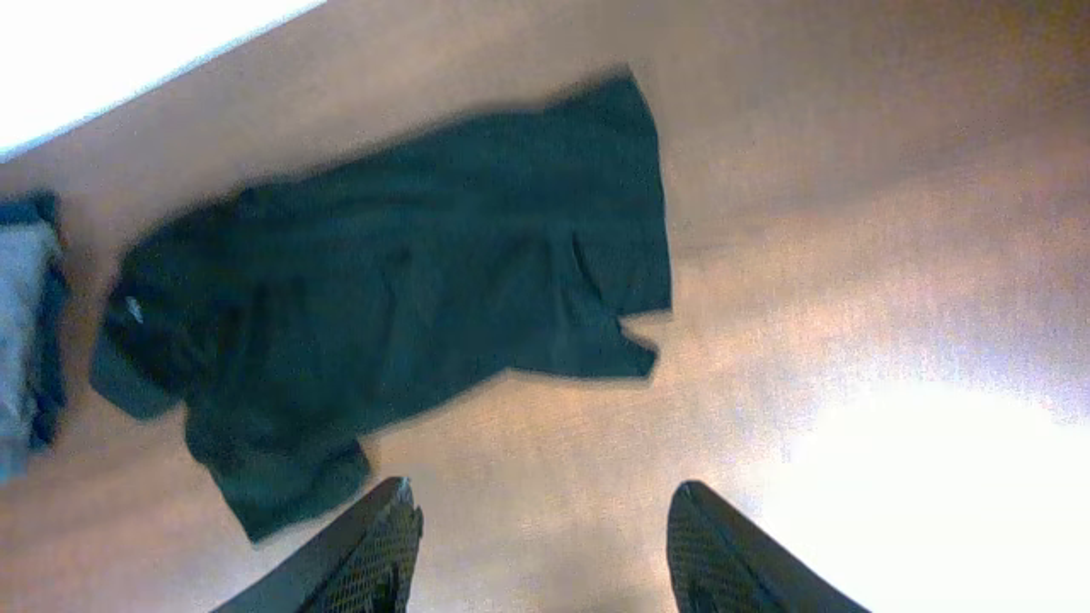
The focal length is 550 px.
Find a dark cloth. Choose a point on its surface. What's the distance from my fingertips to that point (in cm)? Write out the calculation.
Where the fingertips would meet: pixel (538, 507), depth ~ 9.5 cm
Dark cloth: pixel (433, 266), depth ~ 51.4 cm
Forward = object depth - fingertip depth = 51.4 - 9.5 = 41.9 cm
Right of the fingertips ~ -9.9 cm
Down from the fingertips ~ -7.0 cm
Straight-line distance = sqrt(forward**2 + right**2 + down**2) = sqrt(41.9**2 + (-9.9)**2 + (-7.0)**2) = 43.6 cm
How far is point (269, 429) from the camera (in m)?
0.51
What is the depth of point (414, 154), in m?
0.54
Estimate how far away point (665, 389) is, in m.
0.47
